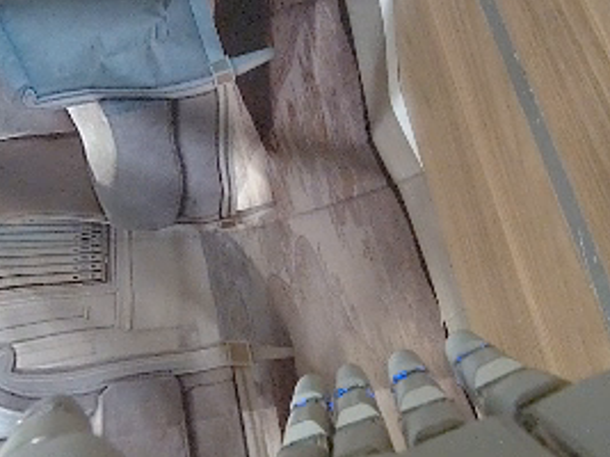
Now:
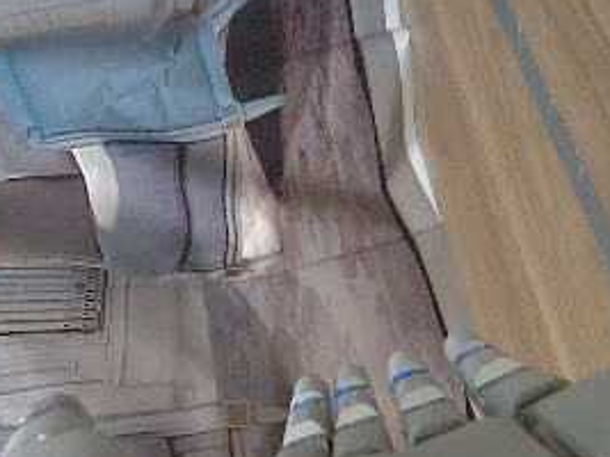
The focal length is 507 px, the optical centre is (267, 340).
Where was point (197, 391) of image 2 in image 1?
[201, 334]
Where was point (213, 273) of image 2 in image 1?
[210, 224]
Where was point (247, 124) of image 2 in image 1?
[238, 78]
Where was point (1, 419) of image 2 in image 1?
[23, 364]
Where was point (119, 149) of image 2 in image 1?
[114, 106]
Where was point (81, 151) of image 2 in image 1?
[76, 109]
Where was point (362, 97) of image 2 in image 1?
[347, 48]
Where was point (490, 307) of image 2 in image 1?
[466, 247]
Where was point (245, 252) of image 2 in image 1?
[239, 204]
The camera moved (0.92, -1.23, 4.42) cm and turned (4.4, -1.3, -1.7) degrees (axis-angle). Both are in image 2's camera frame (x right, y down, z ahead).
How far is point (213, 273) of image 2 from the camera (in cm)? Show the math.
Match in image 1: (210, 224)
Lens distortion: small, but non-square pixels can throw off triangulation
Depth ≈ 59.3 cm
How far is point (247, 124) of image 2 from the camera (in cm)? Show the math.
Match in image 1: (238, 78)
Lens distortion: small, but non-square pixels can throw off triangulation
Depth ≈ 60.4 cm
